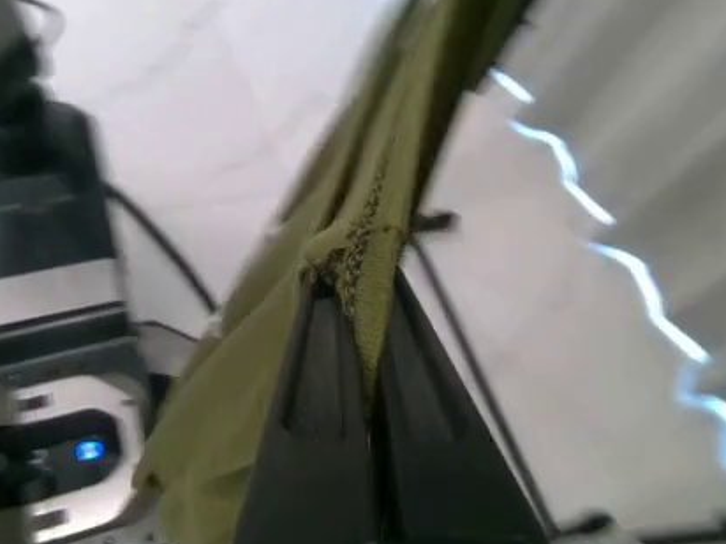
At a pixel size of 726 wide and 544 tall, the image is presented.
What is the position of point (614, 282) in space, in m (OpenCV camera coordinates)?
(0.622, 0.027, 1.503)

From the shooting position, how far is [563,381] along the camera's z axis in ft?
4.297

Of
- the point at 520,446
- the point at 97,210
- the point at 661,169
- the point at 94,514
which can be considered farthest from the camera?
the point at 661,169

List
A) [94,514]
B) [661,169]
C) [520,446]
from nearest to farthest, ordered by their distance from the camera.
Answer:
[94,514] < [520,446] < [661,169]

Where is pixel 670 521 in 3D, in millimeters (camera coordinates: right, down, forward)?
(621, 510, 1218)

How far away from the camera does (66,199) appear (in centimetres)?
57.3

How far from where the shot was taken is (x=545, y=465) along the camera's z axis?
119.1cm

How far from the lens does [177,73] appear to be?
1.384 meters

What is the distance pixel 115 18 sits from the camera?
1.405 m

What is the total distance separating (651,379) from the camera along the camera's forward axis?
4.558 feet

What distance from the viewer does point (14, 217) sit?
0.550m

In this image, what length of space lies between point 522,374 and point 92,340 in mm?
976

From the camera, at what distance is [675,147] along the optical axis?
138.4cm

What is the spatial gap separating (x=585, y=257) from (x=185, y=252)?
0.996 meters

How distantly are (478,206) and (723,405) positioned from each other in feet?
2.347

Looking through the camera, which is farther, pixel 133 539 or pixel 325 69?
pixel 325 69

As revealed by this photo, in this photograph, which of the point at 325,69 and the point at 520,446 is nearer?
the point at 520,446

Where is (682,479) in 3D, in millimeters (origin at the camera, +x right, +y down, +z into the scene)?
(676, 444, 1280)

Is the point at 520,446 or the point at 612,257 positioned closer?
the point at 520,446

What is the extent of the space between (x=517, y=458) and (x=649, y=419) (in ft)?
1.200

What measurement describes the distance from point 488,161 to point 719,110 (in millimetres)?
516

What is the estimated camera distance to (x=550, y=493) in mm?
1164

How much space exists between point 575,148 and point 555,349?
0.611 meters
